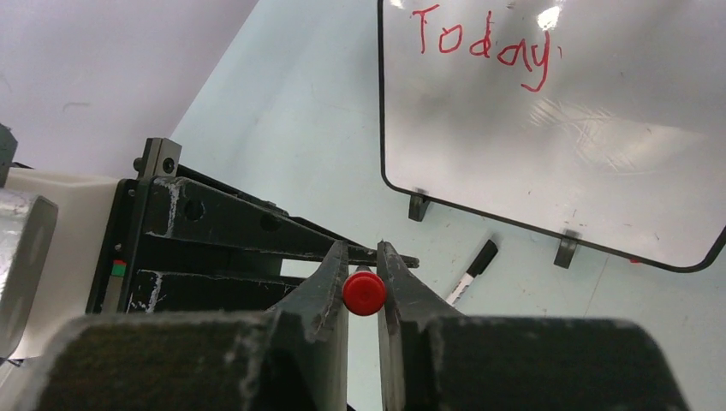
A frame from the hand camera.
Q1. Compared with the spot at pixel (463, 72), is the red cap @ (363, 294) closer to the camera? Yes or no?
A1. Yes

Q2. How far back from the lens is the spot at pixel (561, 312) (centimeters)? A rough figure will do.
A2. 34 centimeters

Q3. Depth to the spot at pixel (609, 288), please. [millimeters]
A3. 331 millimeters

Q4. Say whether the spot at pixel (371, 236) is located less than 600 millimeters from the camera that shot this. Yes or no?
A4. Yes

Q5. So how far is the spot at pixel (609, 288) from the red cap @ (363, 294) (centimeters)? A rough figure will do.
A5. 33 centimeters

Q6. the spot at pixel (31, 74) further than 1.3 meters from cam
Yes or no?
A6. No

